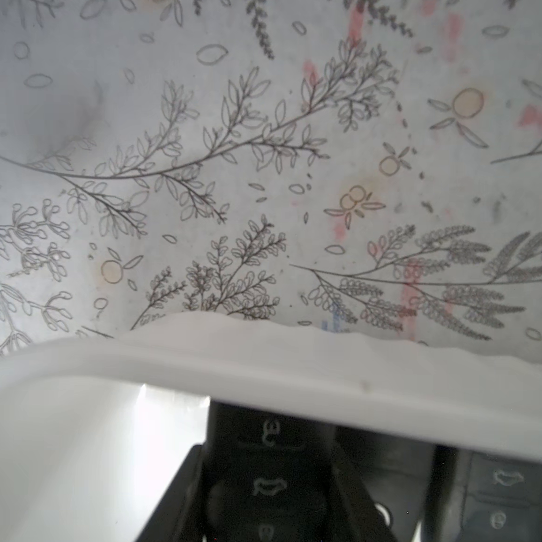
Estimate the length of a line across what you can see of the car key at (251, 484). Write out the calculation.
True size ≈ 2.9 cm
Edge pixels: (205, 481), (326, 490)
Apparent size = √((326 − 205)² + (490 − 481)²) = 121 px
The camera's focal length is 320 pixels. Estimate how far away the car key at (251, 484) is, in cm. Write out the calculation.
Depth = focal length × true size ÷ apparent size = 320 × 2.9 ÷ 121 = 7.7 cm
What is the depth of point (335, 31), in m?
0.10
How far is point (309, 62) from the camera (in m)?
0.10
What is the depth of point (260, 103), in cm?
10.7
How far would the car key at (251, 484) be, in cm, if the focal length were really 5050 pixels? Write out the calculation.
Depth = focal length × true size ÷ apparent size = 5050 × 2.9 ÷ 121 = 121.0 cm
